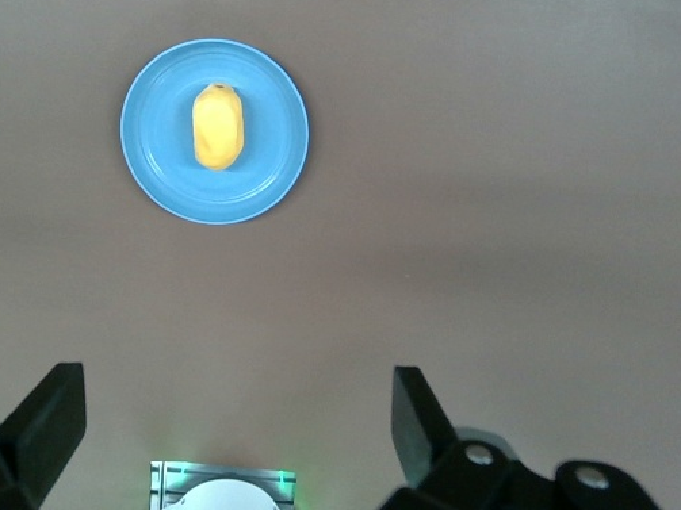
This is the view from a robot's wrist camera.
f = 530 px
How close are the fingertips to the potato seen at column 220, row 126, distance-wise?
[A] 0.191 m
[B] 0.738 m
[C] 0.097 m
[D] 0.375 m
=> D
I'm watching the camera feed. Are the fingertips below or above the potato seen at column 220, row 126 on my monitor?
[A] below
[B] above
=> A
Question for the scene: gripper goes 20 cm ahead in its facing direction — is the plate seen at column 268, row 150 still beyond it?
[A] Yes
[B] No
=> A
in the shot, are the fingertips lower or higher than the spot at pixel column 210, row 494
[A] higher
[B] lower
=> A
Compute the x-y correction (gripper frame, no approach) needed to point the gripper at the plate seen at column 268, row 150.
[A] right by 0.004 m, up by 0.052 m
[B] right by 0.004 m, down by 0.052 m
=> A
